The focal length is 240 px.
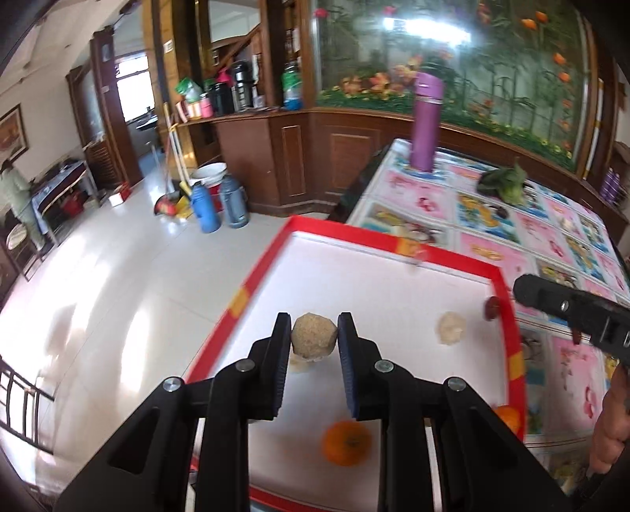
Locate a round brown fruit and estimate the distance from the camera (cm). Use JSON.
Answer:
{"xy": [313, 341], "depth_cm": 10.9}

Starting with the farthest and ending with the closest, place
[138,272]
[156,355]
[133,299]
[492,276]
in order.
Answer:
[138,272], [133,299], [156,355], [492,276]

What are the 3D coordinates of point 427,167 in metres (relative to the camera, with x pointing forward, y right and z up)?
(0.473, 0.258, 0.206)

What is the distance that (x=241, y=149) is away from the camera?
1.401 m

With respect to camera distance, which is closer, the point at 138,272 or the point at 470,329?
the point at 470,329

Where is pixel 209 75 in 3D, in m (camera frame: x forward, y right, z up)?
(1.406, -0.831, 1.488)

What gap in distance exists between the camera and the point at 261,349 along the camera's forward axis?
0.093m

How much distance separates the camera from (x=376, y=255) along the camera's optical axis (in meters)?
0.270

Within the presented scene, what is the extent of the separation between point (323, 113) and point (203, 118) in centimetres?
83.0

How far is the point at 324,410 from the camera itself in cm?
15.2

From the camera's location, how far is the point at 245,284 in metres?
0.204

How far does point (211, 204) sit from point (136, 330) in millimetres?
943

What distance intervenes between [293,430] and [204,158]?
209.0 centimetres

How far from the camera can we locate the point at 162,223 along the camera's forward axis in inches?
69.47

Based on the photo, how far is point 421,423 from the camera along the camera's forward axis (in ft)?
0.163

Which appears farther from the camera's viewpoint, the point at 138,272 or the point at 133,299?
the point at 138,272

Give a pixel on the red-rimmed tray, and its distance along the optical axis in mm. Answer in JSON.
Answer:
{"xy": [396, 243], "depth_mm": 255}

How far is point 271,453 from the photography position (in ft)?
0.417

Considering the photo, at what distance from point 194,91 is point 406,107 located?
139.6 centimetres
